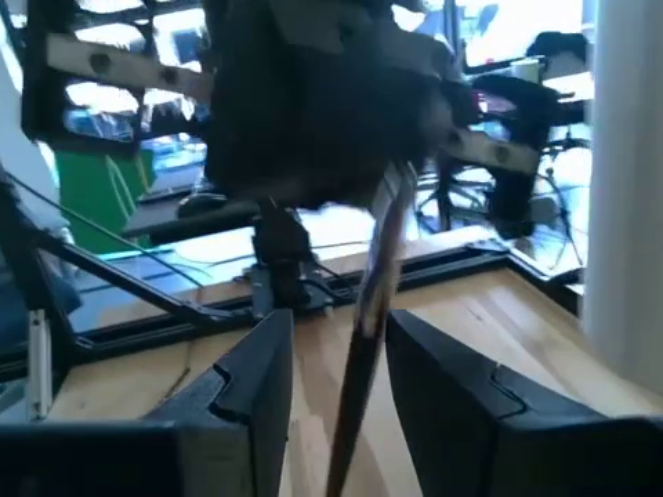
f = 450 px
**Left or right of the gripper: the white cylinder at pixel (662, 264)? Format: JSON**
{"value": "right"}

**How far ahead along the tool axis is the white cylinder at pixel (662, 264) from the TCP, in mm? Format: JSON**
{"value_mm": 113}

